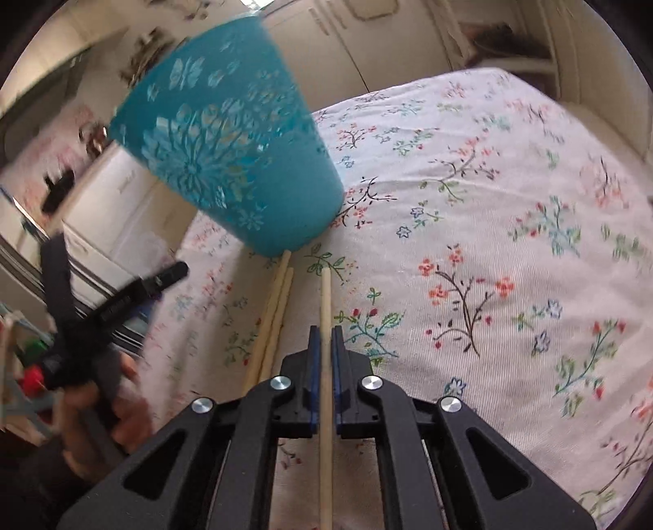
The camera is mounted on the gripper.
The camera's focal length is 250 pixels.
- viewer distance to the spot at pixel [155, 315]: 24.9 centimeters
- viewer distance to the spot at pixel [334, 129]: 28.1 centimeters
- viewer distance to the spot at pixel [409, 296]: 12.7 centimeters
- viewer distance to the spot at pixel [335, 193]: 18.4 centimeters
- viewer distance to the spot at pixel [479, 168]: 14.7 centimeters
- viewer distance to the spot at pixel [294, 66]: 76.5 centimeters
